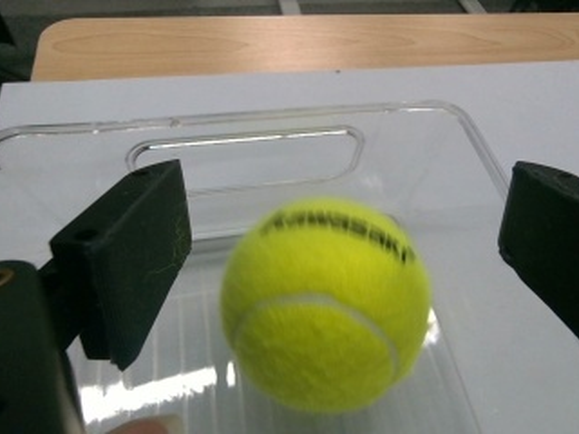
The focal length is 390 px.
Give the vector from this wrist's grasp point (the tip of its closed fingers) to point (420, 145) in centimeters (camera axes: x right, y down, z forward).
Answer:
(4.0, -2.5, 5.0)

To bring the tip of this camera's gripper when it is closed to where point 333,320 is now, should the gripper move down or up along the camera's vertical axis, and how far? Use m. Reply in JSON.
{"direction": "down", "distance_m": 0.033}

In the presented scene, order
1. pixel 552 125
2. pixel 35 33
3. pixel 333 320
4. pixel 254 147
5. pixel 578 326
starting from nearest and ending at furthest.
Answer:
pixel 578 326
pixel 333 320
pixel 254 147
pixel 552 125
pixel 35 33

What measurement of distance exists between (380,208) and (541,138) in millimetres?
134

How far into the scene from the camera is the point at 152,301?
8.5 cm

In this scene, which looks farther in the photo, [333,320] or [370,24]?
[370,24]

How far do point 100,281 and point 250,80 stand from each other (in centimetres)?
21.3

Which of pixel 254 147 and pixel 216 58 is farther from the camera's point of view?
pixel 216 58

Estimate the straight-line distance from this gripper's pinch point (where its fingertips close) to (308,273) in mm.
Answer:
22

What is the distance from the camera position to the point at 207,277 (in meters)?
0.183

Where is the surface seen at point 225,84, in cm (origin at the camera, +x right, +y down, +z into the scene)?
(-4.1, -8.5, 25.5)

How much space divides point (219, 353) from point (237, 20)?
27.5 centimetres

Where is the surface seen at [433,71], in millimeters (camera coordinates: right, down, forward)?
(106, -107, 280)

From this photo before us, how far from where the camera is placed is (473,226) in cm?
20.8

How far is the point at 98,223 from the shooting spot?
73mm

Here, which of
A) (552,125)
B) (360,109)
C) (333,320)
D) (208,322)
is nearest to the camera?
(333,320)

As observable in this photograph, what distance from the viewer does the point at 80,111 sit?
0.234 meters

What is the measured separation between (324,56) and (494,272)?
21.2cm

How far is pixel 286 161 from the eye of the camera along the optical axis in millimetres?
225

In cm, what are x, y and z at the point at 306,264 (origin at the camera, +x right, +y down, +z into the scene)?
(0.5, 1.3, 10.8)

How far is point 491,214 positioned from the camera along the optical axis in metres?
0.213

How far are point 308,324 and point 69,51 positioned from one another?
0.292m

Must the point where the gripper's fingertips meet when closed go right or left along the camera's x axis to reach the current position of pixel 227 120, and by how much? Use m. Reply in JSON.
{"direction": "left", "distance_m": 0.034}

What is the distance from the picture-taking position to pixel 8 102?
0.770 ft

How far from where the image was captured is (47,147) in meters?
0.129

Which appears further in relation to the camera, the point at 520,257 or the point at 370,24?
the point at 370,24
